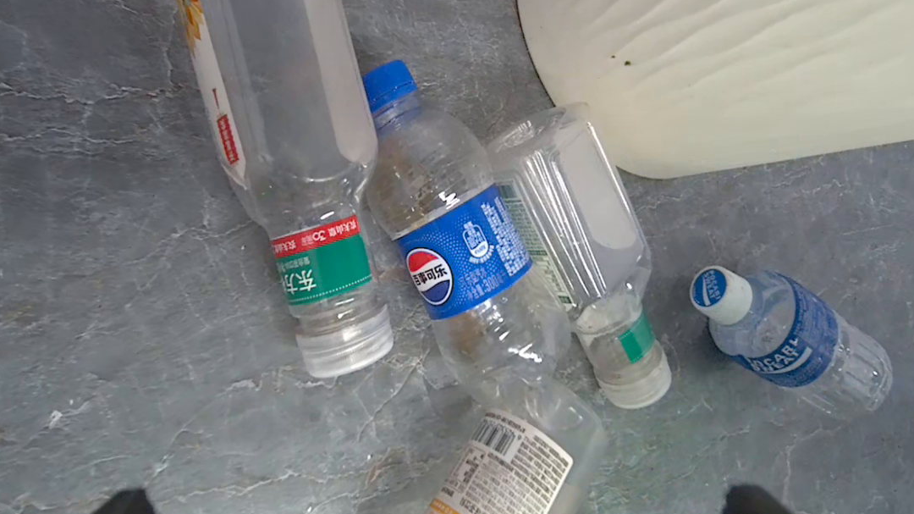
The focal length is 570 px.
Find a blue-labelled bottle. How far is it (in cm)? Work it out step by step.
Location: (781, 333)
Opposite edges: (764, 377), (817, 297)
Apparent size = √((817 - 764)² + (377 - 297)²) = 96 px
True size ≈ 5.9 cm
Distance = focal length · true size / apparent size = 570 · 5.9 / 96 = 35.0 cm
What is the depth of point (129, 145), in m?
0.25
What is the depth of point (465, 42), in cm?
34.3
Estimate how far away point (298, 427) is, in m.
0.27
